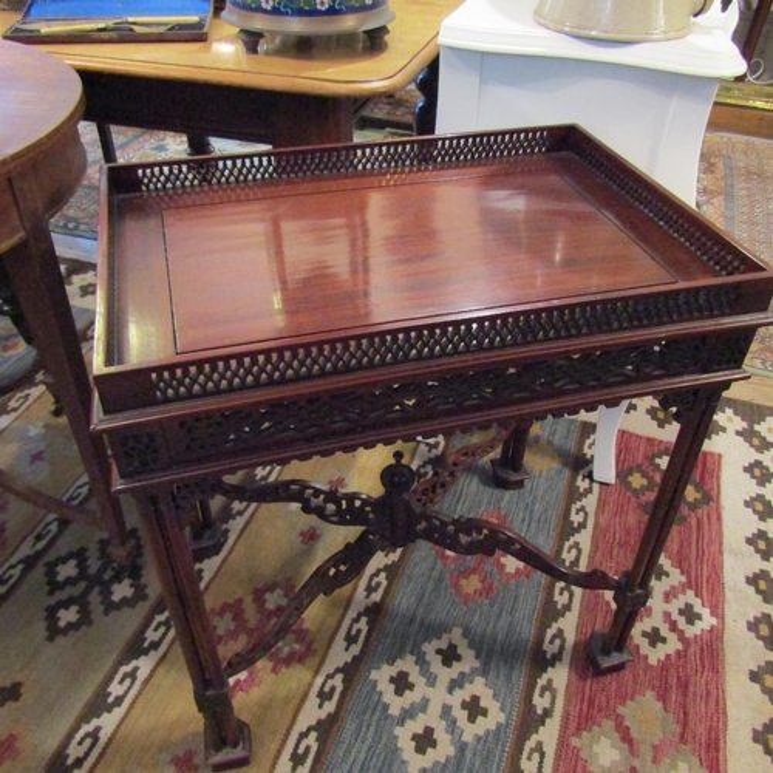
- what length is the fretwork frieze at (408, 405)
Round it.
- close to 2 feet
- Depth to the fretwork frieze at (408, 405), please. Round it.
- It's about 4 feet away.
